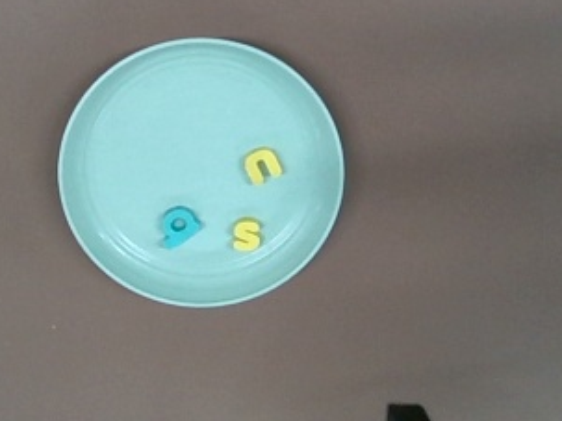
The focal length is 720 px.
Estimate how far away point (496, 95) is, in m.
0.510
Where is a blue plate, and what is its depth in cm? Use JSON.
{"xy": [201, 156], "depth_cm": 51.7}
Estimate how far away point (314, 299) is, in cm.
56.0
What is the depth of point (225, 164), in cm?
51.9
